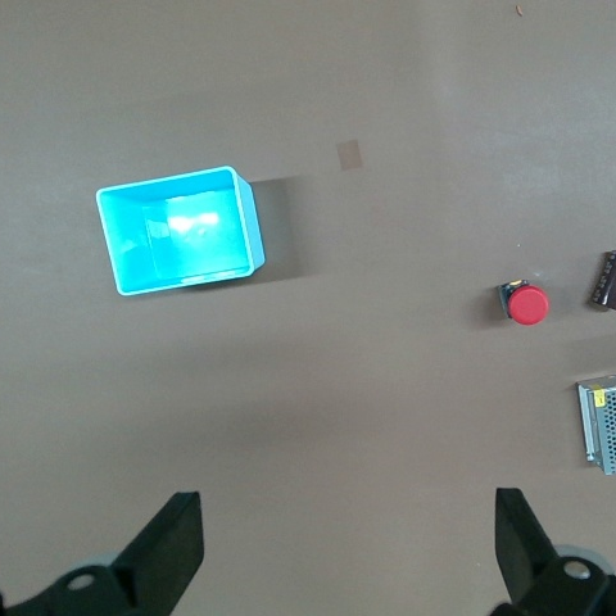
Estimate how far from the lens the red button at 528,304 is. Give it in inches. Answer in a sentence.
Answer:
Seen from the camera, the red button at 528,304 lies at a depth of 19.1 inches.
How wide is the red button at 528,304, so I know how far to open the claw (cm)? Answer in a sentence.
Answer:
The true width of the red button at 528,304 is 3.9 centimetres.
